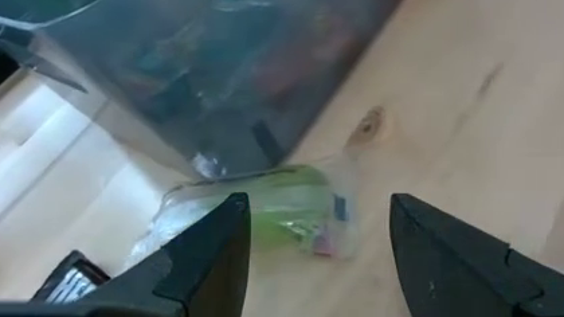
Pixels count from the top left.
To check whether a tray fits between them, you run a ruler from the green wrapped candy @ [266, 212] toward the dark bar @ [69, 277]. Which way in the picture does it point, left or right? left
After a quarter turn counterclockwise, is the dark bar @ [69, 277] above or below the green wrapped candy @ [266, 212]? below
